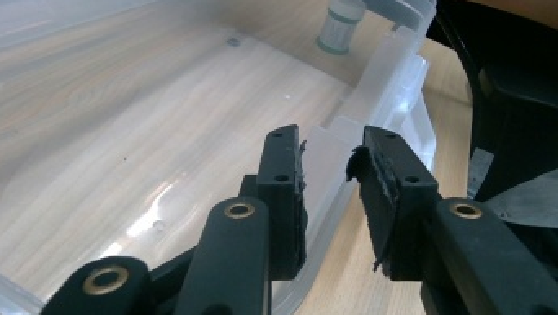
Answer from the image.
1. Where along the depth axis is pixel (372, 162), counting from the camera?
I'd estimate 10.0 cm.
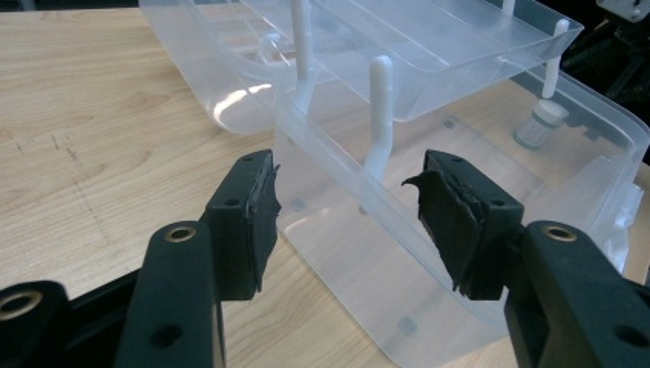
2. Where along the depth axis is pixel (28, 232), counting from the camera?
I'd estimate 20.2 cm.
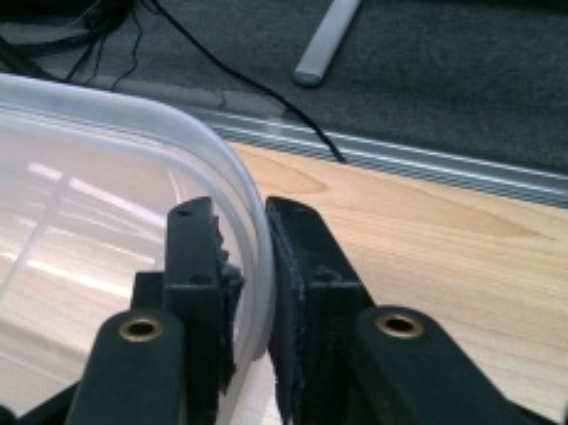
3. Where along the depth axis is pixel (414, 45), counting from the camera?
I'd estimate 139.6 cm.
